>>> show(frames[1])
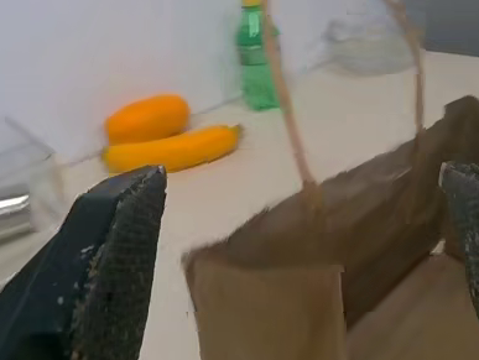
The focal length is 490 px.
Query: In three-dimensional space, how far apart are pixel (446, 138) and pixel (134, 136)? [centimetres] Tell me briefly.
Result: Close to 43.1 cm.
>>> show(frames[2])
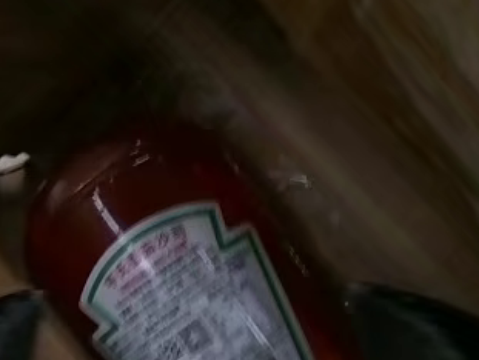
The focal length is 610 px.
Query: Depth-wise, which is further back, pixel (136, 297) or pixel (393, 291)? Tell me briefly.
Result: Looks like pixel (136, 297).
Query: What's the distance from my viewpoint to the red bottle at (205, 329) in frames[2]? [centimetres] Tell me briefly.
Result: Roughly 12.1 cm from the viewpoint.
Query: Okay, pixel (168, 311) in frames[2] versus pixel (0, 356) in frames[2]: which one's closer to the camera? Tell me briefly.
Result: Pixel (0, 356) in frames[2].
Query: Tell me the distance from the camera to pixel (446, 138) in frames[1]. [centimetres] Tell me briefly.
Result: Roughly 26.0 cm from the viewpoint.
